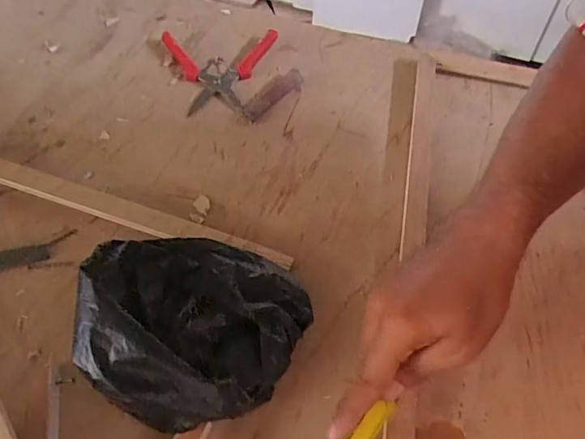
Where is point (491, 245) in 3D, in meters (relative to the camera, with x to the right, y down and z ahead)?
(0.130, 0.017, 0.307)

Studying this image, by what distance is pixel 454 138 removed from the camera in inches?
22.21

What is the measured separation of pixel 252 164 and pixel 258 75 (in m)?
0.142

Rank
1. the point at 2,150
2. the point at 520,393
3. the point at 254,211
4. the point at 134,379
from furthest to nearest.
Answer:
the point at 2,150 → the point at 254,211 → the point at 520,393 → the point at 134,379

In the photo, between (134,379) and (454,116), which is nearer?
(134,379)

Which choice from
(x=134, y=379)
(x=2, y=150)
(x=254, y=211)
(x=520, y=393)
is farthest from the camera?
(x=2, y=150)

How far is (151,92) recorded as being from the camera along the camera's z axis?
0.579 meters

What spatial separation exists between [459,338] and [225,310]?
0.175 m

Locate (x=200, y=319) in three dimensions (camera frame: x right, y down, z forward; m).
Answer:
(-0.072, 0.078, 0.366)

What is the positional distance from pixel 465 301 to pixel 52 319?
0.344m

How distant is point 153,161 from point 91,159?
68 millimetres

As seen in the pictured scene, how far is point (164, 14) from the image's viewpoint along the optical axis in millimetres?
642

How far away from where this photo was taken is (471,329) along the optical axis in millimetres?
296

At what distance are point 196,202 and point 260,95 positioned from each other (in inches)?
7.21

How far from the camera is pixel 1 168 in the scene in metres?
0.468

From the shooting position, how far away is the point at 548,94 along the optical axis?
0.349 meters

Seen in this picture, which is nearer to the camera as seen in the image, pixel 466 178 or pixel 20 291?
pixel 20 291

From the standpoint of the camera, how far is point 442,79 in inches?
24.55

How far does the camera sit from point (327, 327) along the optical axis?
16.40 inches

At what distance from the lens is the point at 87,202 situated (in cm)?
45.3

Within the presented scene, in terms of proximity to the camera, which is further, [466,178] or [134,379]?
[466,178]

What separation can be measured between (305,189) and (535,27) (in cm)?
179.3

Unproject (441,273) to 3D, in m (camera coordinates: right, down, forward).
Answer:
(0.101, 0.036, 0.317)
